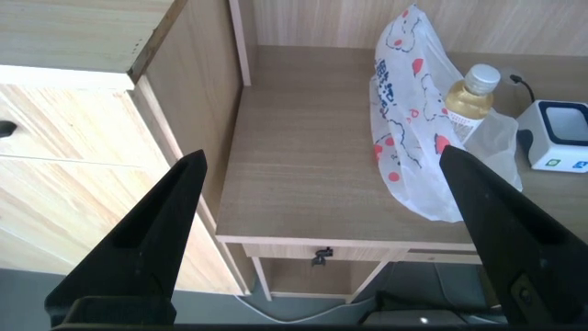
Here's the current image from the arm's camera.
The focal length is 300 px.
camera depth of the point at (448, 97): 44.5 centimeters
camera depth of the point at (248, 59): 59.7 centimeters
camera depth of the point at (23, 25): 31.1 centimeters
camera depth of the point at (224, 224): 47.3 centimeters
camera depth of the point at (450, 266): 116.1 centimeters
